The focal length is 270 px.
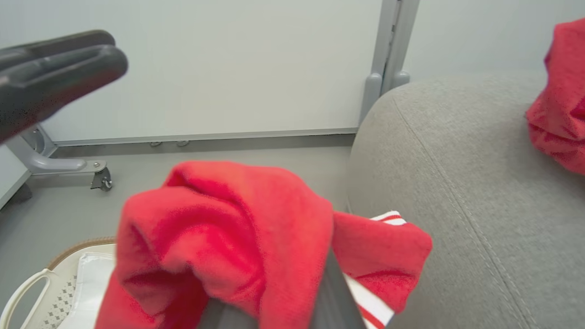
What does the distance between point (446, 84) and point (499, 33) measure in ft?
1.290

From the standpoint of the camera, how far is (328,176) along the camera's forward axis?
0.750 meters

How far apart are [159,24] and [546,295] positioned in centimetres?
72.9

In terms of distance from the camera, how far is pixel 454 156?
0.969ft

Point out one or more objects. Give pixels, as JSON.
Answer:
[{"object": "cloth", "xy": [227, 245]}]

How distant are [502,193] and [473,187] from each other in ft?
0.073

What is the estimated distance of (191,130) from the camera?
2.519 feet

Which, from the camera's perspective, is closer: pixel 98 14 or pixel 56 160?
pixel 98 14

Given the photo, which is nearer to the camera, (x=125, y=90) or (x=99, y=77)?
(x=99, y=77)

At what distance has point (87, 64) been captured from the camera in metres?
0.105

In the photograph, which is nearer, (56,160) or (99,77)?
(99,77)

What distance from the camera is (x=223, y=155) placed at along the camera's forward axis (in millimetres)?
823

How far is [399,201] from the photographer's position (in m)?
0.321

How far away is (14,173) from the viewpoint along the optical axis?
24.54 inches

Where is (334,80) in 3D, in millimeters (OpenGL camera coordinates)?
(104, 210, -692)

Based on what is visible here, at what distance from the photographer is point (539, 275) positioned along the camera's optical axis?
198 millimetres

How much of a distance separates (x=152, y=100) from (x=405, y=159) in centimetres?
64.6

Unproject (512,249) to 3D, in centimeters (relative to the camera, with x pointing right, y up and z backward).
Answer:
(17.0, -6.6, -21.7)
